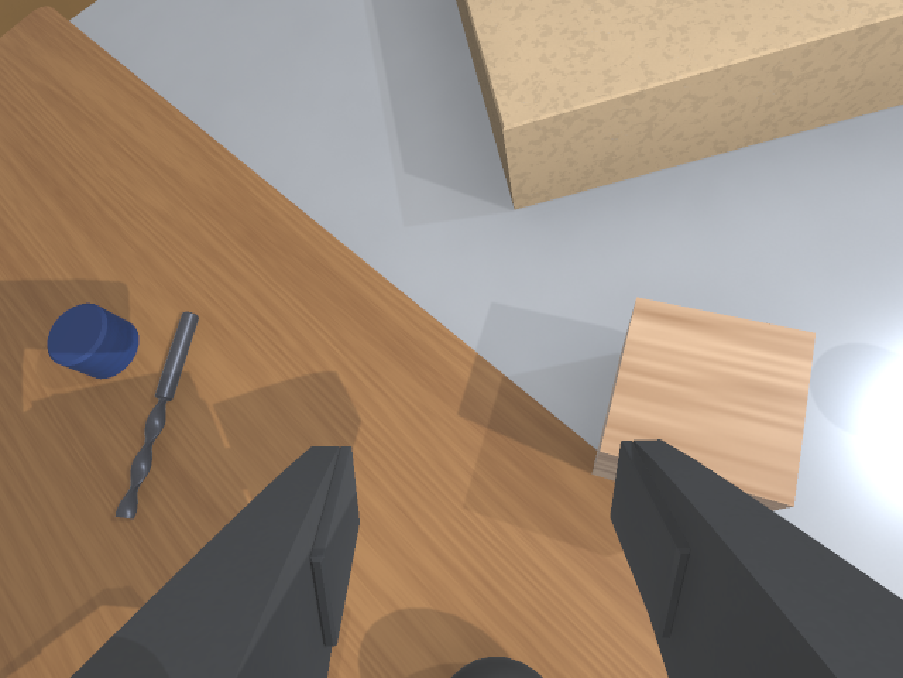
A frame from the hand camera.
<question>Tell me the sideways offset of the cylinder relative to the end effector.</question>
<answer>Roughly 5.8 in left for the cylinder.</answer>
<question>Looking at the gripper, is the spot at pixel (502, 355) off to its left or its right?</question>
<answer>Going by the photo, right.</answer>
<question>How far left or right of the fingertips is the cube at (713, 396)?</question>
<answer>About 2.5 in right, I think.</answer>
